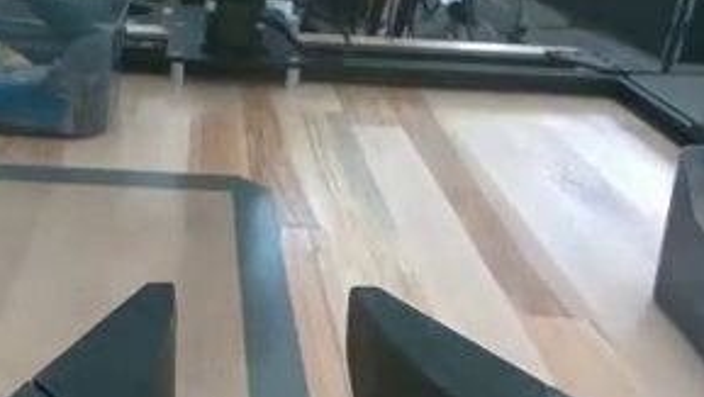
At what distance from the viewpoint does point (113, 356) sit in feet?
0.255

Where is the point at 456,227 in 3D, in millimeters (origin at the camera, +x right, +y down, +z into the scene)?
(63, 18, 522)

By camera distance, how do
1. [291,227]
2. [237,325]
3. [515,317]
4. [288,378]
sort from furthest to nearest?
[291,227] → [515,317] → [237,325] → [288,378]

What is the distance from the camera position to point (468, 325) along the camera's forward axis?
0.424 meters

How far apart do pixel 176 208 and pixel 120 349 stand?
0.420 meters

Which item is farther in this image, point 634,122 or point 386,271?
point 634,122

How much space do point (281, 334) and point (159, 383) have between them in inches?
12.36

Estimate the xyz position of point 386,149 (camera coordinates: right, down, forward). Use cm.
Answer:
(2.3, -3.8, 62.7)

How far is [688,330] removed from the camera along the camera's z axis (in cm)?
44.3

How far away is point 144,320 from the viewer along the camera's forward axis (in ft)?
0.291

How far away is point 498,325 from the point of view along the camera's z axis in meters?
0.428

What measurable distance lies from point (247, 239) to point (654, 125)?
43.7 centimetres

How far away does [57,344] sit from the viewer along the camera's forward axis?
354 millimetres

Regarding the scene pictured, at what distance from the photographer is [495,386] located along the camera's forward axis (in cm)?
7.9

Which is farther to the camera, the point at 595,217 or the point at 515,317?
the point at 595,217

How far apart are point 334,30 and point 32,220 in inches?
19.74

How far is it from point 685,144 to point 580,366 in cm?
36.5

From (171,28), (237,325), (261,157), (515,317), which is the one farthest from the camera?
(171,28)

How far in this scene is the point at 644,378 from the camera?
1.338 ft

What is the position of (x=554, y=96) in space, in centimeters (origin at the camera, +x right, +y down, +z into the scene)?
(18.6, -9.8, 80.1)

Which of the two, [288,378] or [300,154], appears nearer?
[288,378]

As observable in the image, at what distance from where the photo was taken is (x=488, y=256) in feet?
1.623

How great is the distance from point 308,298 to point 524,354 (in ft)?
0.356
